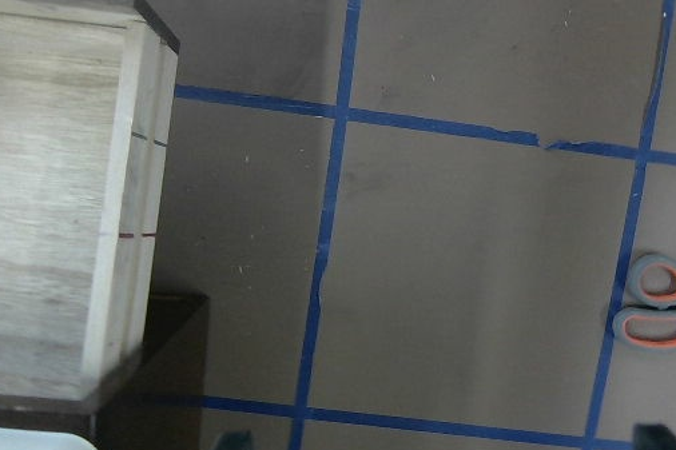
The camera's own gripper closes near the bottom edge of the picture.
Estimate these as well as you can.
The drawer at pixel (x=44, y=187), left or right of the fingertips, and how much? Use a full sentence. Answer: Relative to the jaws, the side-to-side position of the drawer is 0.211 m left.
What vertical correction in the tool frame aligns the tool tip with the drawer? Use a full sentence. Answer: In the wrist view, the vertical jog that puts the tool tip in line with the drawer is 0.054 m up.
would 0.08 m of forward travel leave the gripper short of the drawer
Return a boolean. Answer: true
